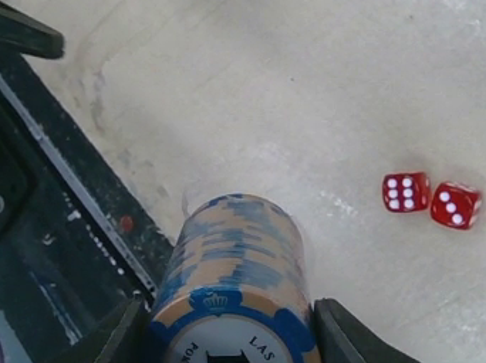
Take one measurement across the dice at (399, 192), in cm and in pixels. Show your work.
Physical size ≈ 2.0 cm
Endpoints: (382, 192), (428, 192)
Size in the image = 428 - 382 = 46 px
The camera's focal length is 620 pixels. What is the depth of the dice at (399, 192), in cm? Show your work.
Distance from the camera = focal length × physical size / size in the image = 620 × 2.0 / 46 = 27.0 cm
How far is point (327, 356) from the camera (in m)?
0.111
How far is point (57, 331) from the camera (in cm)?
41.6
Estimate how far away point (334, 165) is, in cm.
31.1
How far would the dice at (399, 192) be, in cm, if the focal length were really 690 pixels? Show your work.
Distance from the camera = focal length × physical size / size in the image = 690 × 2.0 / 46 = 30.0 cm
